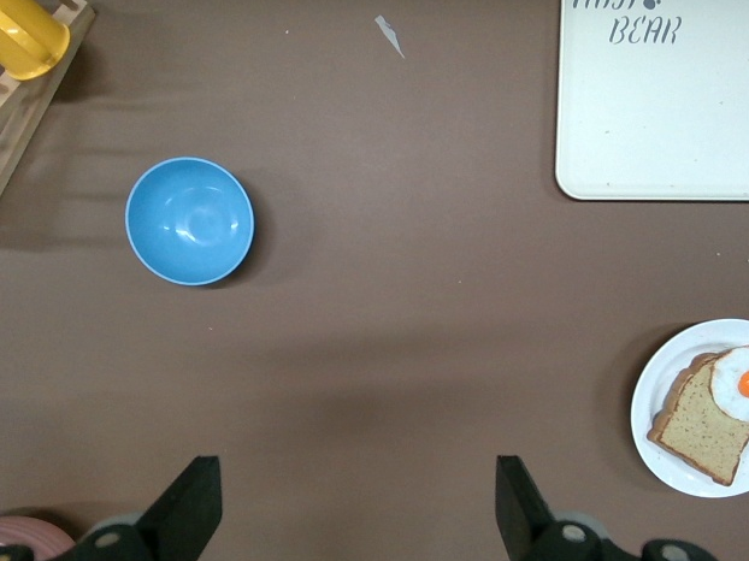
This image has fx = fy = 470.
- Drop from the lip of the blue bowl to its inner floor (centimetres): 4.2
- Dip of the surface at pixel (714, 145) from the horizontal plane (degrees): 0
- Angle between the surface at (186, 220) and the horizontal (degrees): 15
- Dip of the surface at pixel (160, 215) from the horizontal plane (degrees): 44
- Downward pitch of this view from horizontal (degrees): 85
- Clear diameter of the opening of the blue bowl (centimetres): 11.7
